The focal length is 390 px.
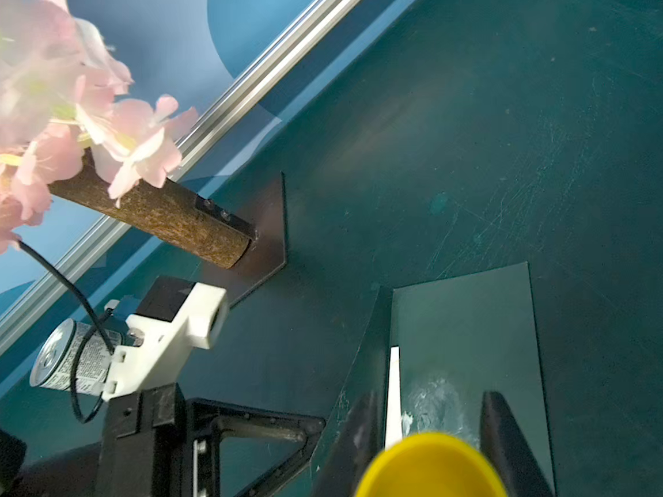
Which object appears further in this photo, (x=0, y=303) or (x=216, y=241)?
(x=0, y=303)

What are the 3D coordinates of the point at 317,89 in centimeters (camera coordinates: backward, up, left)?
(-59.1, 22.9, 1.8)

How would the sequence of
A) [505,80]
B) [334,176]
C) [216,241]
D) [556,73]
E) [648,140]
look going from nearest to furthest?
[648,140] → [556,73] → [505,80] → [334,176] → [216,241]

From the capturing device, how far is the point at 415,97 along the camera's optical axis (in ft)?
1.339

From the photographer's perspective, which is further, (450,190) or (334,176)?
(334,176)

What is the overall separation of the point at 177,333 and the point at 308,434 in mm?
97

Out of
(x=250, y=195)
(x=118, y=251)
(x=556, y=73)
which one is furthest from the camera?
(x=118, y=251)

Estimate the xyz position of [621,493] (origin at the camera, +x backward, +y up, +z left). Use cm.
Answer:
(-17.4, -11.1, -13.9)

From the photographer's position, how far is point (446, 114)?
36.2 centimetres

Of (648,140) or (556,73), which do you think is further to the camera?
(556,73)

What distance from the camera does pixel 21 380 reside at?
0.782 meters

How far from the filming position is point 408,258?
32.3 cm

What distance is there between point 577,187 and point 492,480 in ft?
0.786

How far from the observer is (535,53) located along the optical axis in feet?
1.026

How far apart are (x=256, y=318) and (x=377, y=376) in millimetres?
170

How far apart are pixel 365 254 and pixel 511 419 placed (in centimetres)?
27.7

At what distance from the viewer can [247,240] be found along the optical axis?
49.6 centimetres

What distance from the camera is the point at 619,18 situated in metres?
0.267

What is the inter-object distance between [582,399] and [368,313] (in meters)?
0.170

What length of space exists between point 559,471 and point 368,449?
0.552 ft

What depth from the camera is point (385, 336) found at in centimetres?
30.8

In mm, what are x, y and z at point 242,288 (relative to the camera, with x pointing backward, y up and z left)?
(-464, -38, 90)

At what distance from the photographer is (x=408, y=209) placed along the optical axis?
1.133ft
